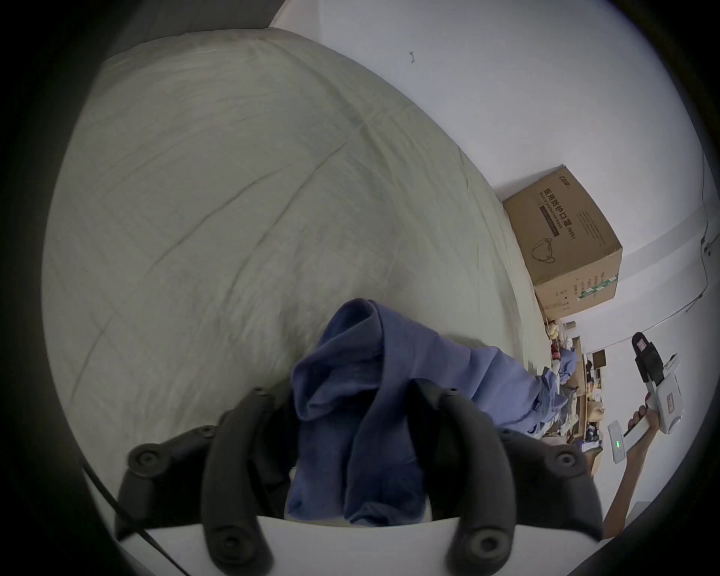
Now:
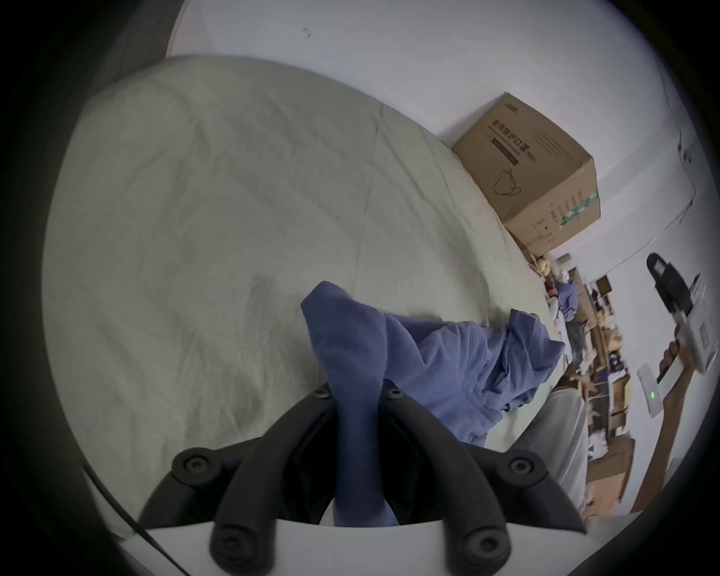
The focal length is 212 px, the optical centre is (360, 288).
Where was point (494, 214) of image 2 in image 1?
[528, 275]
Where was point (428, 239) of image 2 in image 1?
[502, 298]
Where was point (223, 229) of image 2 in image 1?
[421, 262]
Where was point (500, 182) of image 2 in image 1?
[539, 247]
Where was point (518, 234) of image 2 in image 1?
[541, 298]
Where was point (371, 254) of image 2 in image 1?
[483, 305]
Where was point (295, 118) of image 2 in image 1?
[426, 157]
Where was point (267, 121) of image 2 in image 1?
[412, 154]
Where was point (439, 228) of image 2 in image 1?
[506, 289]
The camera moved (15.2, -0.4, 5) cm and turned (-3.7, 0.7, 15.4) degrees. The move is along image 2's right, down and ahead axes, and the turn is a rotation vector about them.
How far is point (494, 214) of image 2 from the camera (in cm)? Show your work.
In image 1: (528, 275)
Lens distortion: too large to triangulate
Depth ≈ 66.9 cm
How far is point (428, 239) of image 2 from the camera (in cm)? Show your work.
In image 1: (502, 298)
Lens distortion: too large to triangulate
Depth ≈ 28.4 cm
